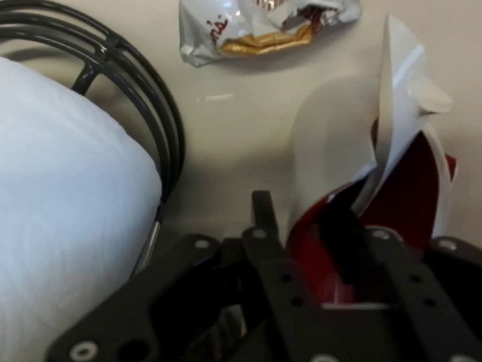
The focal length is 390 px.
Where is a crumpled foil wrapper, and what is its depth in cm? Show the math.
Pixel: (264, 23)
Opposite edges: (179, 25), (336, 25)
Apparent size = 336 - 179 = 157 px
Real size ≈ 7.9 cm
Distance = focal length × real size / apparent size = 390 × 7.9 / 157 = 19.6 cm
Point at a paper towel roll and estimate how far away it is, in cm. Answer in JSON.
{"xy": [4, 207], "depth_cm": 13.1}
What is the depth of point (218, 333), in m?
0.326
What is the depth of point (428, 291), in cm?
9.3
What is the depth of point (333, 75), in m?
0.229
